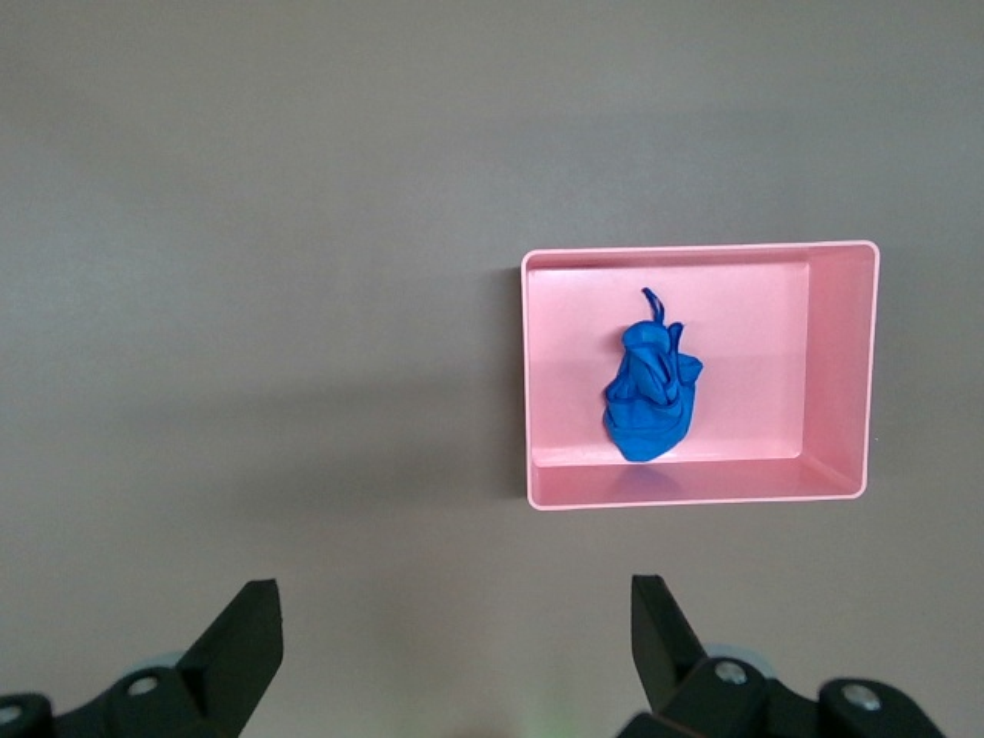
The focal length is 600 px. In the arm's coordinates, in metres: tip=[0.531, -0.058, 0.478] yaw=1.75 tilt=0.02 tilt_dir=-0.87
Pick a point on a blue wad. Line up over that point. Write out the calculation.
Blue wad: pixel (648, 392)
Going straight down, the gripper lands at: (489, 372)
Offset right in the image ~ 0.155 m
Offset up in the image ~ -0.017 m
Image right, in the arm's axes = (cos(yaw), sin(yaw)) = (cos(1.75), sin(1.75)) = (-0.178, 0.984)
Image up, in the arm's axes = (-sin(yaw), cos(yaw)) = (-0.984, -0.178)
Move = offset right * image right + offset up * image up = 0.155 * (-0.178, 0.984) + (-0.017) * (-0.984, -0.178) = (-0.011, 0.156) m
Goal = tip + move = (0.531, -0.058) + (-0.011, 0.156) = (0.520, 0.098) m
Length of the move = sqrt((-0.011)**2 + 0.156**2) = 0.156 m
Lined up already (within 0.02 m)? 0.156 >= 0.02, so no
